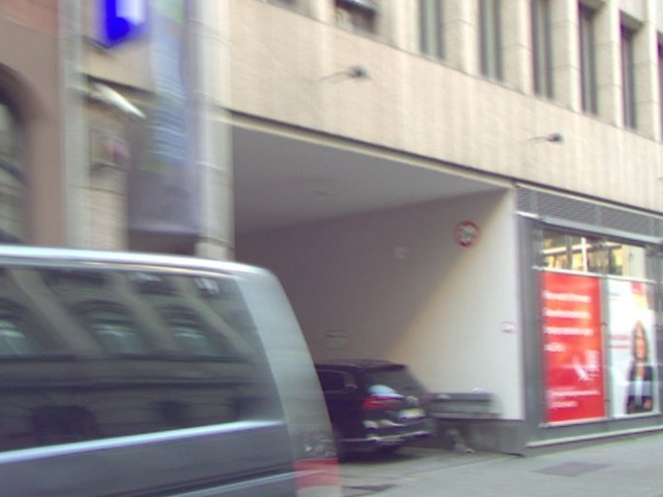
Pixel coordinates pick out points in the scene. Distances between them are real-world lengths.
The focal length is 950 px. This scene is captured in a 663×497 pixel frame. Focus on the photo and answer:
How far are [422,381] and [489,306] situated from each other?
174cm

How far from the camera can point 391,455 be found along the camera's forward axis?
583 inches

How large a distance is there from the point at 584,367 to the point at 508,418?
6.75 feet

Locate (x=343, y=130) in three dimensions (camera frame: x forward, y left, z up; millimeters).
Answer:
(12144, -91, 1381)

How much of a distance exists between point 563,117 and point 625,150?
2.31 metres

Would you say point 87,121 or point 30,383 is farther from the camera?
point 87,121

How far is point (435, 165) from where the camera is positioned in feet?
45.8

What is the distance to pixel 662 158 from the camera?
1987 centimetres

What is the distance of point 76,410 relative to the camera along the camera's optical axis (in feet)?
9.40

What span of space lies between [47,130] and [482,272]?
885 cm

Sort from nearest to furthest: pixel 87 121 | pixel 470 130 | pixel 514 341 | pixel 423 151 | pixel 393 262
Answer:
pixel 87 121, pixel 423 151, pixel 470 130, pixel 514 341, pixel 393 262

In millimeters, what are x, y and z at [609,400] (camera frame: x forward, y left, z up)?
(17493, -4629, -2540)

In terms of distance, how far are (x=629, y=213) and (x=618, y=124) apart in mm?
1583

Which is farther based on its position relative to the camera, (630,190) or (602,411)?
(630,190)

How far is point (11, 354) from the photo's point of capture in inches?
106

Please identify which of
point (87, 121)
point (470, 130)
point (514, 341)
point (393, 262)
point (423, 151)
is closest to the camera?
point (87, 121)

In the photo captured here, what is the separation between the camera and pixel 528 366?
15320mm

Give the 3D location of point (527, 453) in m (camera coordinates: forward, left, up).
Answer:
(15.20, -2.89, -3.01)

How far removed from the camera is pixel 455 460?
14025 mm

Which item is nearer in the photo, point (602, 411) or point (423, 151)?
point (423, 151)

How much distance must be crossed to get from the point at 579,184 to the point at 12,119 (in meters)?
10.9

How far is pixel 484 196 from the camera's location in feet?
52.3

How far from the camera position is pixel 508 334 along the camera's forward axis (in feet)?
51.0
